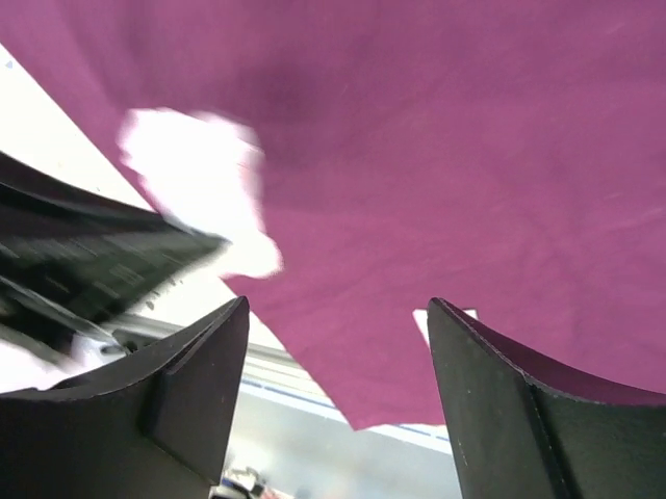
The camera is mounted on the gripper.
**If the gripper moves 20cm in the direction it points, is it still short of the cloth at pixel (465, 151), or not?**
Nope.

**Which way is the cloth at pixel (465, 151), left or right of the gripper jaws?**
Right.

